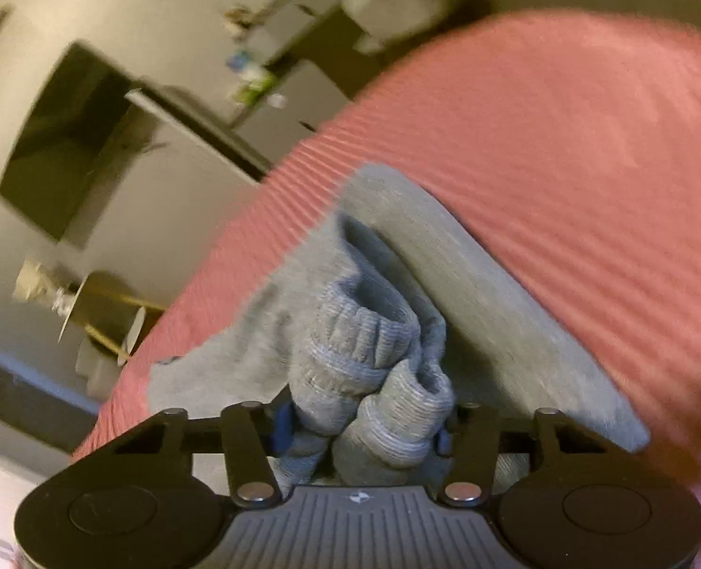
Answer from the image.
* **the spot at pixel (x=131, y=292) observed depth (millimeters):** 1877
* **the pants at (x=473, y=279) depth from viewpoint (millimeters):** 165
* **nearer of the blanket at (x=567, y=128) and the spot at pixel (x=373, y=90):** blanket at (x=567, y=128)
* **closer to camera (the spot at pixel (x=463, y=311) vs the spot at pixel (x=514, y=162)):** spot at pixel (x=463, y=311)
* **distance camera to the spot at pixel (x=116, y=161) (millimeters):** 1460
* **the spot at pixel (x=357, y=160) camera depth (millimeters):** 367
